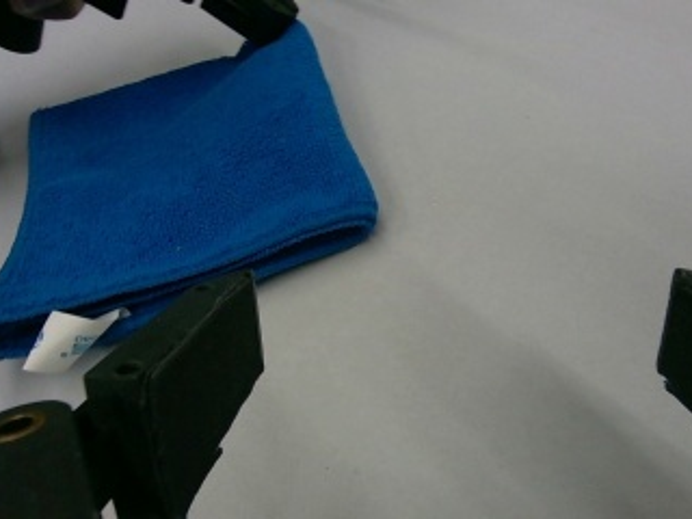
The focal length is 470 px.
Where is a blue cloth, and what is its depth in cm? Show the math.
Position in the image: (174, 184)
Edges: (9, 253), (338, 121)
Span in the image = sqrt((338 - 9)^2 + (253 - 121)^2) = 354 px
Actual span: about 14.5 cm
Depth = focal length * actual span / span in the image = 470 * 14.5 / 354 = 19.3 cm
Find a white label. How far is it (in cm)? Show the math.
Position in the image: (68, 336)
Edges: (51, 313), (86, 352)
Span in the image = sqrt((86 - 51)^2 + (352 - 313)^2) = 52 px
Actual span: about 1.8 cm
Depth = focal length * actual span / span in the image = 470 * 1.8 / 52 = 16.3 cm
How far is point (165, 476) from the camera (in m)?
0.064
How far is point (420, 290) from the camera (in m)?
0.165
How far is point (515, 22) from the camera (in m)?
0.249
